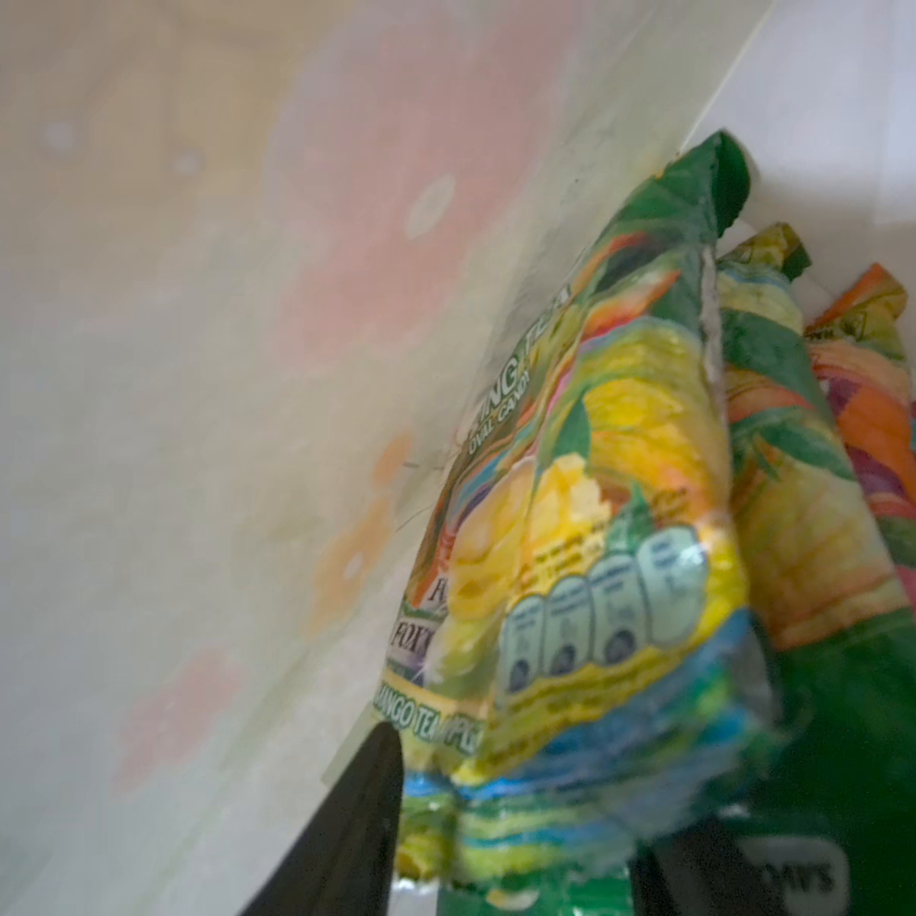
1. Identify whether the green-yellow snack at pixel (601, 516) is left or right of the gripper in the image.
That's right.
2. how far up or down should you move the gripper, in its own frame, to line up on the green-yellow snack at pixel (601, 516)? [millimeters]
44 millimeters up in the wrist view.
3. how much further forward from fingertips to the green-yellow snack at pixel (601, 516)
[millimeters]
About 5 millimeters along the axis.
